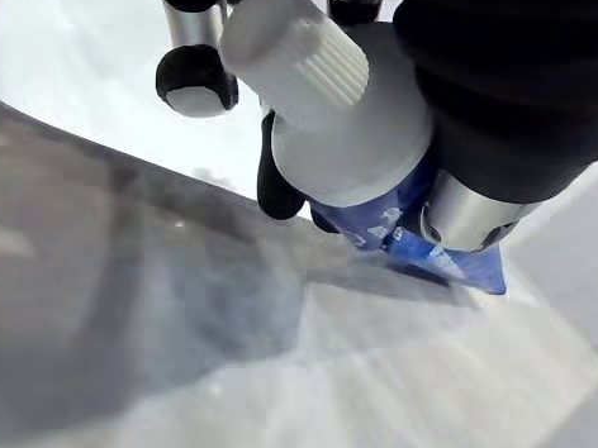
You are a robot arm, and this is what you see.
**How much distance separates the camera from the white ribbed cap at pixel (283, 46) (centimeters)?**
6.9 centimeters

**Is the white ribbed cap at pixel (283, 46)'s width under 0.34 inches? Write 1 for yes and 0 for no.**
0

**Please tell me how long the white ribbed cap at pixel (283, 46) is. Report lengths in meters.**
0.031 meters

